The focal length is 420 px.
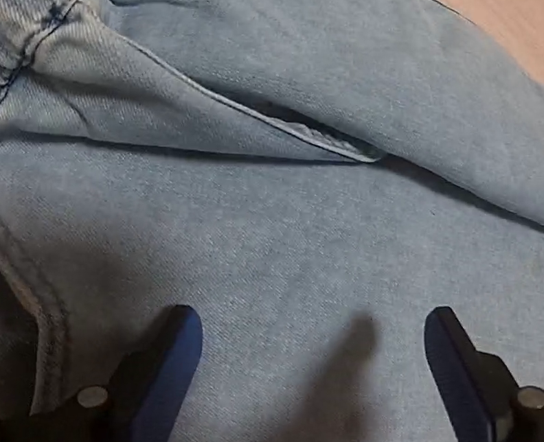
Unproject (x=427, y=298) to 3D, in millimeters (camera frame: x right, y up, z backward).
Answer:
(63, -32, -162)

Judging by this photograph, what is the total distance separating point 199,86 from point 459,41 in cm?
17.6

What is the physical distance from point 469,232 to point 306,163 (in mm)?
91

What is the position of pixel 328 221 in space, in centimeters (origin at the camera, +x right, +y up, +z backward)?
(2.0, 0.0, -15.0)

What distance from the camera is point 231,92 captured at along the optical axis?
13.5 cm

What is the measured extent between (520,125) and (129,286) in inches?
8.22

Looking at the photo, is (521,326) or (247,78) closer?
(247,78)

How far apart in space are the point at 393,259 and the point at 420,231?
0.84 inches

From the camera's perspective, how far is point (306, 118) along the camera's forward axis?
15.0 centimetres

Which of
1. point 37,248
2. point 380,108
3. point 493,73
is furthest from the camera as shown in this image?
point 493,73

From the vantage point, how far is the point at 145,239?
4.74 inches

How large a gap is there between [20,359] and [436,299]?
153 millimetres

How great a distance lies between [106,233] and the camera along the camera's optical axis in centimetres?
11.6

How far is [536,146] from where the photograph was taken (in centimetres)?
20.0

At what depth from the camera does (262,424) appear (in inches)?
4.72

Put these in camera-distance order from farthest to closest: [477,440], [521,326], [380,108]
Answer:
[521,326] > [380,108] > [477,440]

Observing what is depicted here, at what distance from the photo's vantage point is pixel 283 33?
0.147 meters

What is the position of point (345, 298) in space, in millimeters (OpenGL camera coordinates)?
(26, -27, -145)

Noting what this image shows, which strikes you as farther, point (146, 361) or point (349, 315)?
point (349, 315)

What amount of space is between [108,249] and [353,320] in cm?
8.5

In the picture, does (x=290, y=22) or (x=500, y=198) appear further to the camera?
(x=500, y=198)

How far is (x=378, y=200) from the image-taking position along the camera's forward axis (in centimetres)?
16.4

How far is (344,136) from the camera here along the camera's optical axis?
16.1 cm
